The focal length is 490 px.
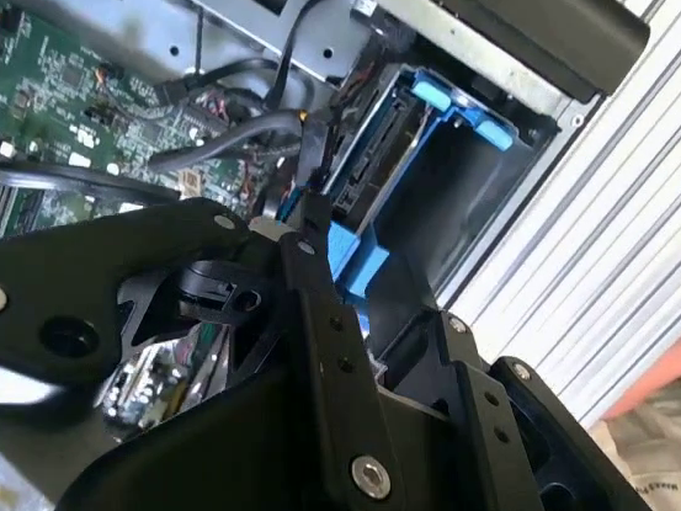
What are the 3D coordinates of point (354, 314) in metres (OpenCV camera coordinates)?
(0.003, 0.012, 0.095)

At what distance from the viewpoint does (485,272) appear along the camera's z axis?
404mm

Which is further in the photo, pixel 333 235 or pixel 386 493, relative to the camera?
pixel 333 235

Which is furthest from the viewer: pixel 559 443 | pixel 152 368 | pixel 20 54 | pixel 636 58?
pixel 152 368

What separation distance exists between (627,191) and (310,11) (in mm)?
286

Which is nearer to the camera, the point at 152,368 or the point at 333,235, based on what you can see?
the point at 333,235

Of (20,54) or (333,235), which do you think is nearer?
(333,235)

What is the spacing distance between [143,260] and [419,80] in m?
0.147

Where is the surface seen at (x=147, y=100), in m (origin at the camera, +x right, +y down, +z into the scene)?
(-0.129, -0.103, 0.324)

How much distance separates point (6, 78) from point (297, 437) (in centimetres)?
35.4

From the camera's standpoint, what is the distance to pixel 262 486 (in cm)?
6.3

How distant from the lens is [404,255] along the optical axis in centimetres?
14.6

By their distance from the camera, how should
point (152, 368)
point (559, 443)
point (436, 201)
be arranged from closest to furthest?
point (559, 443) → point (436, 201) → point (152, 368)

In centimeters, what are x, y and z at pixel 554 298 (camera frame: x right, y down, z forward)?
(18.3, 3.7, 41.5)

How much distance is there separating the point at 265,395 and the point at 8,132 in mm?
347

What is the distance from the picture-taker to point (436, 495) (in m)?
0.074

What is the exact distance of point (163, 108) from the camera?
0.327m

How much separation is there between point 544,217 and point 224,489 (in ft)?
1.230

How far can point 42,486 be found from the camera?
5.5 centimetres

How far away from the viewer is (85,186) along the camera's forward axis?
0.657 ft

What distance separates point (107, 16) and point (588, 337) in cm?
45.3

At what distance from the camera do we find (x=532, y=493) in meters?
0.074

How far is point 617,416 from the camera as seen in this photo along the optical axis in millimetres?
650
